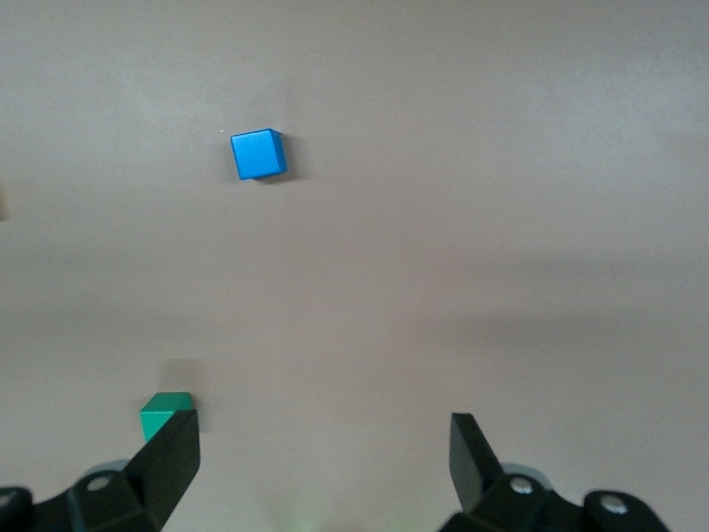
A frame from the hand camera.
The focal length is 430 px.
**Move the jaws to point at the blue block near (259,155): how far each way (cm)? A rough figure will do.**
Left by 10 cm, then up by 15 cm

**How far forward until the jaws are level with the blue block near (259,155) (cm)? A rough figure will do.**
Around 34 cm

